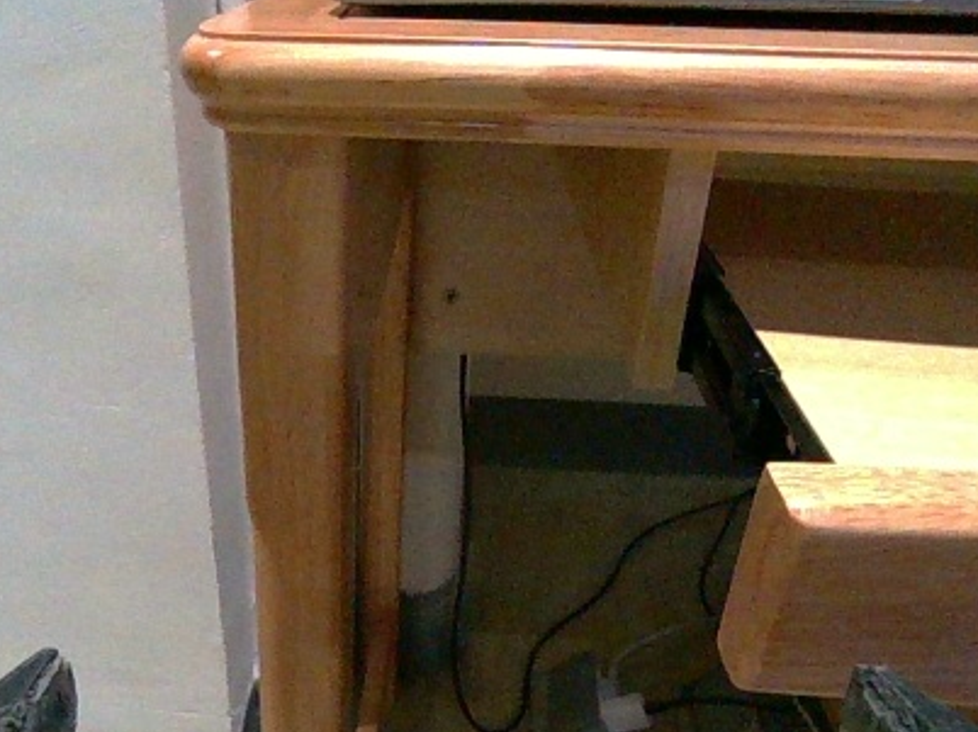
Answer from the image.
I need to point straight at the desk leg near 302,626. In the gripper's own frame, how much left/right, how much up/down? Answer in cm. Shift 4 cm to the left and 18 cm down.
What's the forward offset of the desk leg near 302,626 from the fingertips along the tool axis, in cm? Around 24 cm to go.
